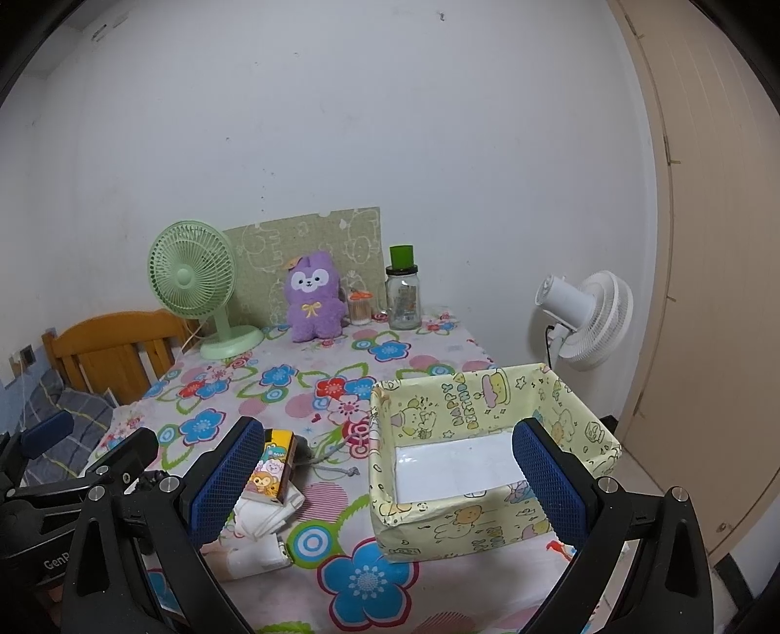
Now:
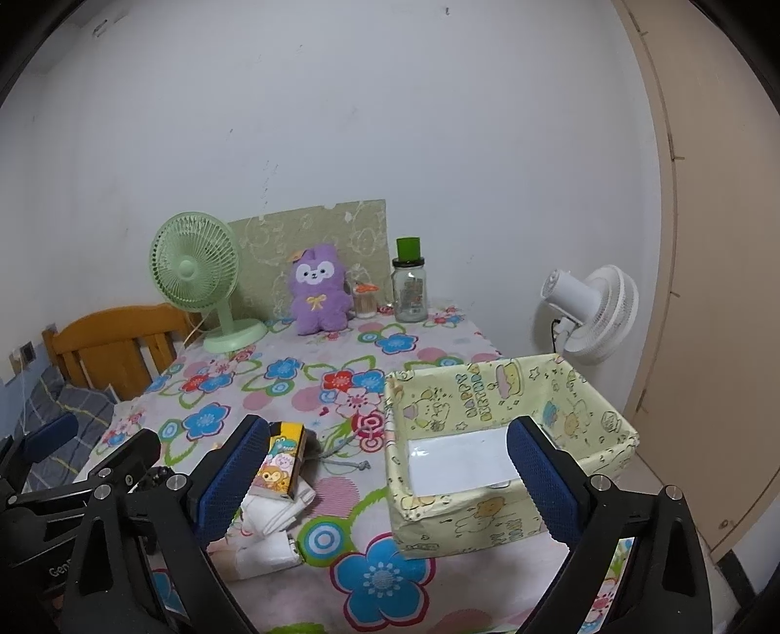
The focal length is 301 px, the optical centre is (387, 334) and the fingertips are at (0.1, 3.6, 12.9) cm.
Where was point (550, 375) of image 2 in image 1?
[537, 384]
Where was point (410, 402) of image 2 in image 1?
[397, 410]
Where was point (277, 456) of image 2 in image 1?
[268, 462]
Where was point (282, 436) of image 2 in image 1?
[273, 443]
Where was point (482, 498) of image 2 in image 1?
[459, 506]
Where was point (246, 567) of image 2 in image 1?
[238, 568]
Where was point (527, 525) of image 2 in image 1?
[508, 533]
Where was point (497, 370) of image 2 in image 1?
[483, 380]
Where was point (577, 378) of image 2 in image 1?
[562, 388]
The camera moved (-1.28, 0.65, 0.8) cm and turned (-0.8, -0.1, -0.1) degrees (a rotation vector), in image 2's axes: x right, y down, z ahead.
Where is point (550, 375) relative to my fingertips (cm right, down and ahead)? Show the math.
Same point in image 1: (537, 384)
Lens distortion: too large to triangulate
Depth ≈ 30.7 cm
Right of the camera ≈ 18.7 cm
Down from the camera ≈ 4.7 cm
Offset = (right, down, depth) − fingertips = (18.7, 4.7, 30.7) − (0.1, 3.6, 12.9) = (18.6, 1.1, 17.8) cm
Is that point where the fingertips would close? no
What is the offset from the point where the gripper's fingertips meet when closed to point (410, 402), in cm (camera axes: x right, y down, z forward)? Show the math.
Same point in image 1: (397, 410)
Lens distortion: small
Corrected for the turn = (397, 410) rotated by (0.8, 0.1, 0.1) degrees = (397, 406)
Parallax in x = 397 − 410 = -13 px
Pixels from centre = 397 − 387 = 10 px
Depth = (focal length × move right − pixels from centre × move ahead) ÷ parallax = (301 × (-1.28) − 10 × 0.8) ÷ (-13) = (-385.28 − 8) ÷ (-13) = -393.28 ÷ (-13) = 30.3 cm
Right of the camera ≈ 2.3 cm
Down from the camera ≈ 7.0 cm
Offset = (right, down, depth) − fingertips = (2.3, 7.0, 30.3) − (0.1, 3.6, 12.9) = (2.2, 3.4, 17.4) cm
Is that point where the fingertips would close? no
